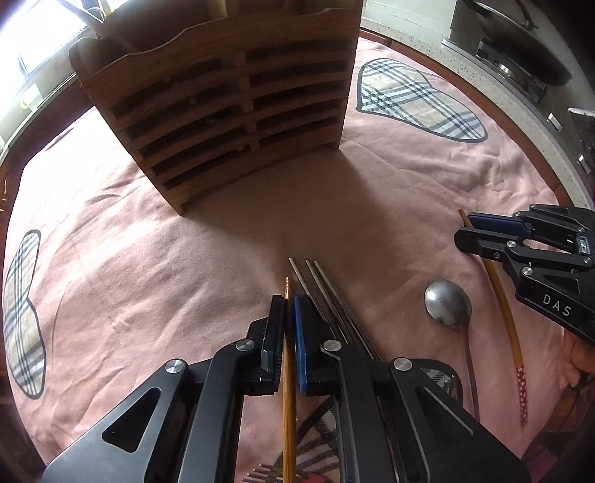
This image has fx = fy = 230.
What depth would a depth sensor at the camera report for the slatted wooden utensil holder seen at (238, 97)?
Answer:
roughly 10.3 cm
i need the depth for the metal spoon seen at (447, 304)
Answer:
roughly 11.2 cm
Distance of the slatted wooden utensil holder seen at (238, 97) relative to the spot at pixel (151, 220)?
Answer:
roughly 10.9 cm
What's the camera depth reading for the bamboo chopstick seen at (288, 404)?
Answer:
roughly 9.6 cm
distance from camera to the spot at pixel (111, 268)?
Answer:
roughly 13.4 cm
The spot at pixel (151, 220) is it farther from camera than the spot at pixel (249, 309)?
Answer:
yes
